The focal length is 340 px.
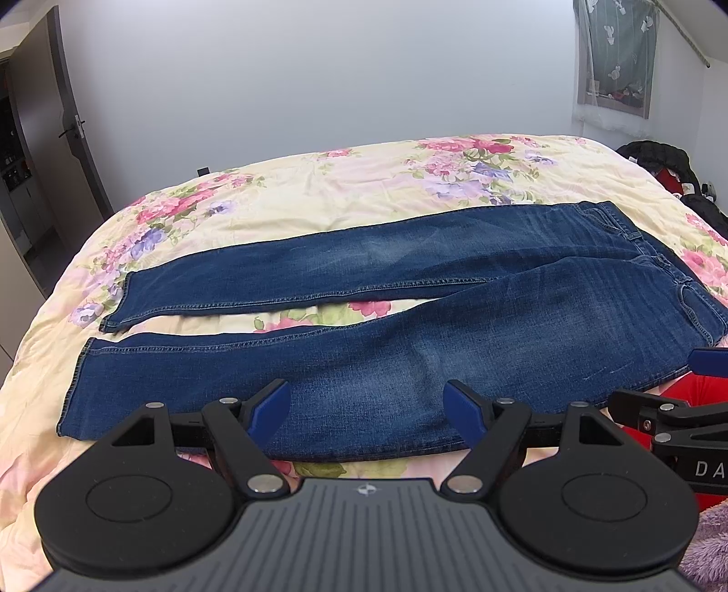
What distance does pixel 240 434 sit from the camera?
0.08 metres

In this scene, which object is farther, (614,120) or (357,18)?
(614,120)

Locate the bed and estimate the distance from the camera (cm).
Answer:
(341, 191), 72.0 cm

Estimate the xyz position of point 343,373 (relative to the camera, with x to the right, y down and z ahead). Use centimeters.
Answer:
(-2.4, 7.8, 37.2)

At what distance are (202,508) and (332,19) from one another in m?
2.13

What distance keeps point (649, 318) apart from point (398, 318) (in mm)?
362

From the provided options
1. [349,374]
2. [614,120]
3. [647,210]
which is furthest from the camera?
[614,120]

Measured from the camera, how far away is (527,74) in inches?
63.31

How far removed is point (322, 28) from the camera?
4.726 ft

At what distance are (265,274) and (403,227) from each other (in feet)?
0.83

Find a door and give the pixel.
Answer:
[68,127]

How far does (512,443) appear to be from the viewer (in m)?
0.07

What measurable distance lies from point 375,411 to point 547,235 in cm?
43.0

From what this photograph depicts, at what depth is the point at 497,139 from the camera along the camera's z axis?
0.90 m

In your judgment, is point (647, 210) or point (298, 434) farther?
point (647, 210)

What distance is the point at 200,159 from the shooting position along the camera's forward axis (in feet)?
6.28

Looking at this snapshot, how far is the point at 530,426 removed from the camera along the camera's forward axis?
8.7 centimetres

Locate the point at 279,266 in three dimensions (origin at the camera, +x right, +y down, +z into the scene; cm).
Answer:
(-14.1, -6.0, 54.4)

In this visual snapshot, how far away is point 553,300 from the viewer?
1.279 ft
